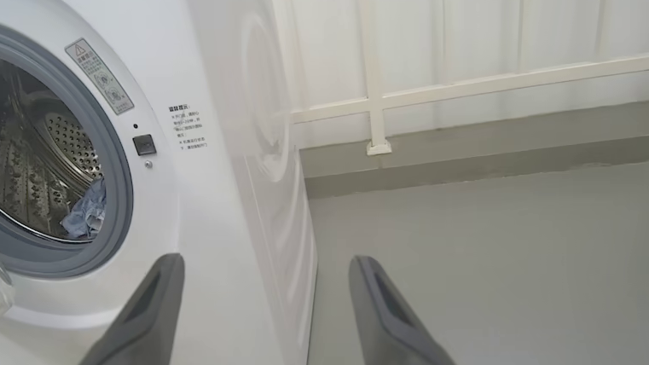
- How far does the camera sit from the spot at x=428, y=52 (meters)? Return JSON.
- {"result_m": 1.36}
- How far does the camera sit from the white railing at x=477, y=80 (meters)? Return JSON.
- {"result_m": 1.35}
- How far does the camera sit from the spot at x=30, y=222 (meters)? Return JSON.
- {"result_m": 0.62}
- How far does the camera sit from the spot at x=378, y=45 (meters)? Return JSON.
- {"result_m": 1.36}
